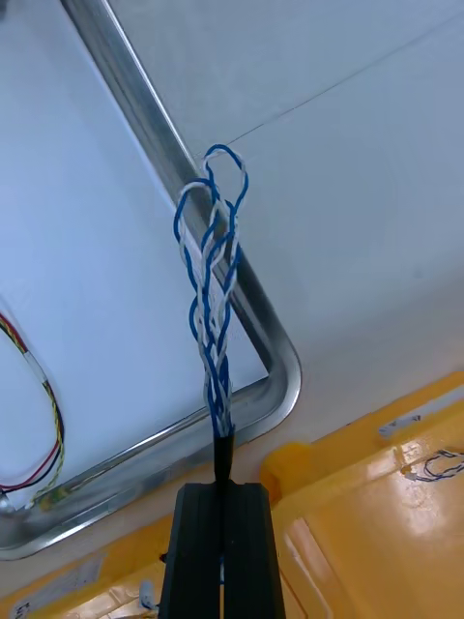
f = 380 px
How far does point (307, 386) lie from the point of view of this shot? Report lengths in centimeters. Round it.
28 centimeters
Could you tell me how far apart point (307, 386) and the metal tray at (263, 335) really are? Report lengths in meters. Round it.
0.06 meters
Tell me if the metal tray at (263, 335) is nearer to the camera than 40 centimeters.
yes
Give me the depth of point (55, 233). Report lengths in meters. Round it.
0.25 meters
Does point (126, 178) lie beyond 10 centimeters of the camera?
yes
